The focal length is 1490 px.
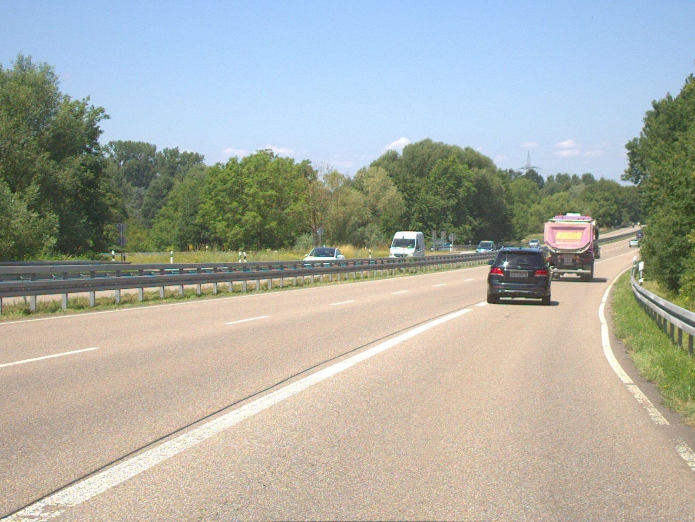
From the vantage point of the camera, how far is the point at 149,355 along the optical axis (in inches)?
776

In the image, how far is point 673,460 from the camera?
11042mm

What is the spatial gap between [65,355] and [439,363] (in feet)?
16.0

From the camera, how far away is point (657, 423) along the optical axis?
13.4 metres

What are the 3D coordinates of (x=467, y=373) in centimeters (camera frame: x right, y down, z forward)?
(148, 137, 1842)

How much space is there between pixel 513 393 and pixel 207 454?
235 inches

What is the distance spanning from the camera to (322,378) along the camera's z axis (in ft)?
55.3

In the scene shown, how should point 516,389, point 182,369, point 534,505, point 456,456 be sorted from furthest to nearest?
point 182,369 > point 516,389 > point 456,456 > point 534,505

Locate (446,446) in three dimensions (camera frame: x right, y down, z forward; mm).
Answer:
(760, 1405, 11395)

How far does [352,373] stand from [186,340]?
232 inches

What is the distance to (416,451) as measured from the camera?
36.5 ft

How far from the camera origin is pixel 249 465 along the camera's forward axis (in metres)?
10.2

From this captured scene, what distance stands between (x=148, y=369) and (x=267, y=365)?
1.74 m

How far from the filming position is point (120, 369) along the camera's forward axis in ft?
57.3

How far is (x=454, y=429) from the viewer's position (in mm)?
12454

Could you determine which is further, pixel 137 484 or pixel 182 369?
pixel 182 369

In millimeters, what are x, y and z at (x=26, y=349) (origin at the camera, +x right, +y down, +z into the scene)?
(-4310, 1184, 19988)

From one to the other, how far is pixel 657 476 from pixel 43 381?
24.9 ft

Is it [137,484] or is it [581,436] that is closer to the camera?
[137,484]

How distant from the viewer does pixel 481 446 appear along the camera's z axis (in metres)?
11.5

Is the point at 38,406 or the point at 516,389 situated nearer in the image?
the point at 38,406

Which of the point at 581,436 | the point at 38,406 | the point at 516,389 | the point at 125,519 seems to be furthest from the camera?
the point at 516,389

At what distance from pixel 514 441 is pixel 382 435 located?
1.05 metres
